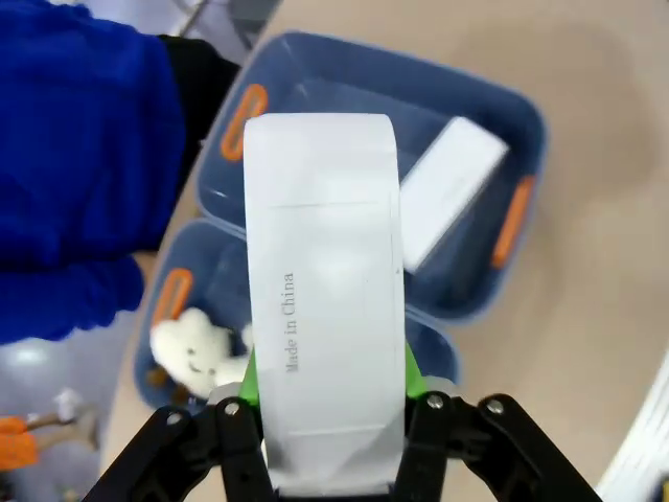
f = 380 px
Would the point at [411, 483] be more than 40 mm from the camera in this shot?
yes
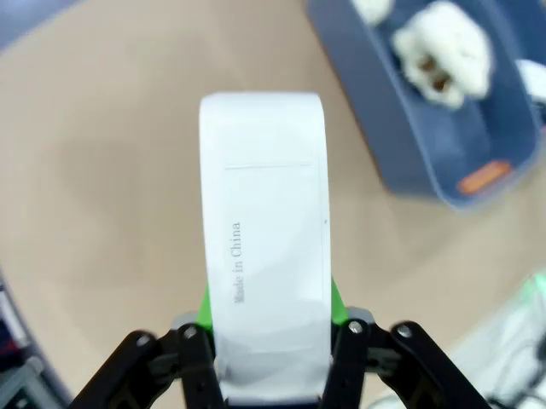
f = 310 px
Would the point at [381, 181] be more than 500 mm from the camera in this shot?
no
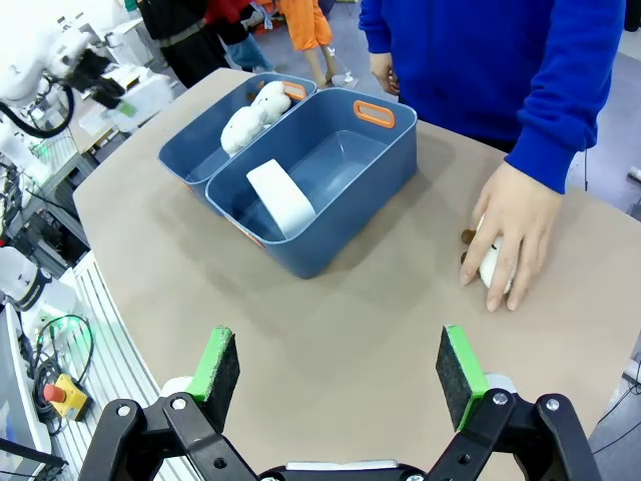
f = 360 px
Would the point at [108, 416] be more than 170 mm from the camera in this shot?
no
